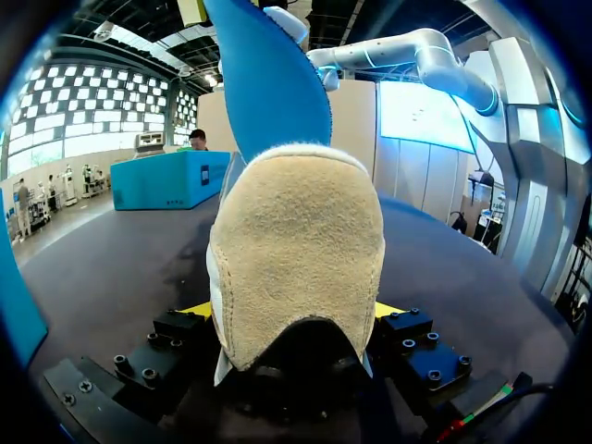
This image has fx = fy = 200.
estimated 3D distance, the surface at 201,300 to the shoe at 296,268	14.1 cm
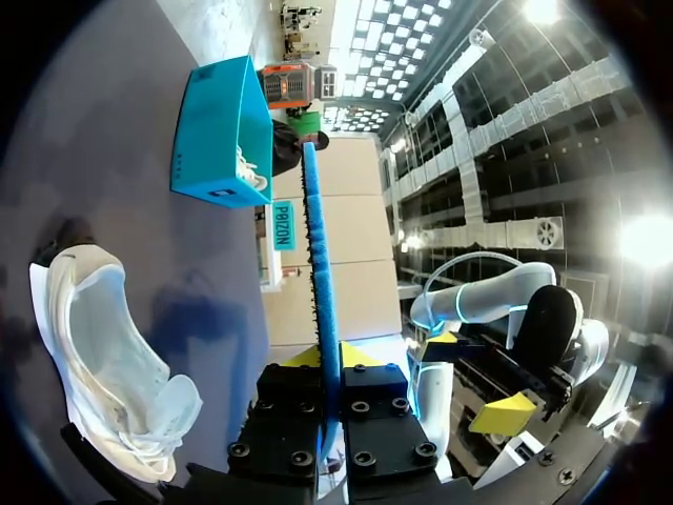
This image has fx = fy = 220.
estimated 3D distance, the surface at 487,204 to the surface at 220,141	503.2 cm
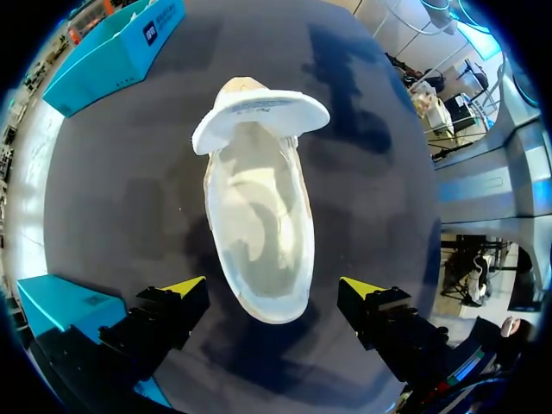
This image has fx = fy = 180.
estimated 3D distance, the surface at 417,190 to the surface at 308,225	29.3 cm
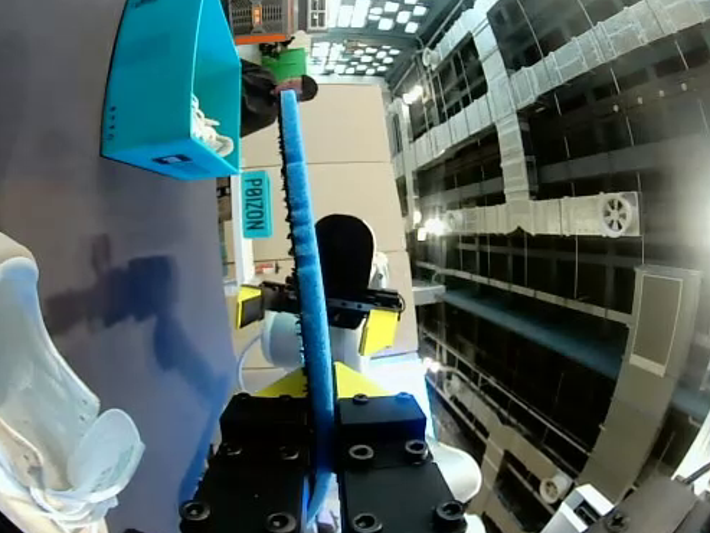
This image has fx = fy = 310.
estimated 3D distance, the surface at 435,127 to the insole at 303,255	692.6 cm
